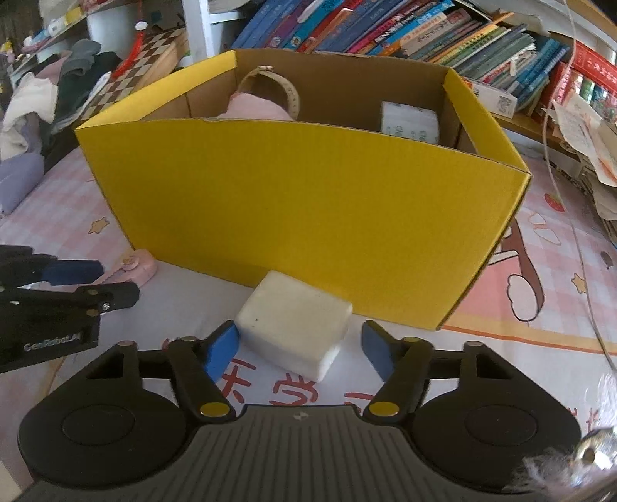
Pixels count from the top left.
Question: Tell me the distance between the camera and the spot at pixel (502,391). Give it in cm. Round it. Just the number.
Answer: 5

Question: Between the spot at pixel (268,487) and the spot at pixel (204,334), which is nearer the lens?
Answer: spot at pixel (268,487)

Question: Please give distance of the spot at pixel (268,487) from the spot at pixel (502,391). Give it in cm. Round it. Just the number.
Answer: 6

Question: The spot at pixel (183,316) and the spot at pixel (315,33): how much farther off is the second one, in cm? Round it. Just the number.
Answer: 22

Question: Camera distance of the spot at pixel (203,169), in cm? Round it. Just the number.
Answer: 12

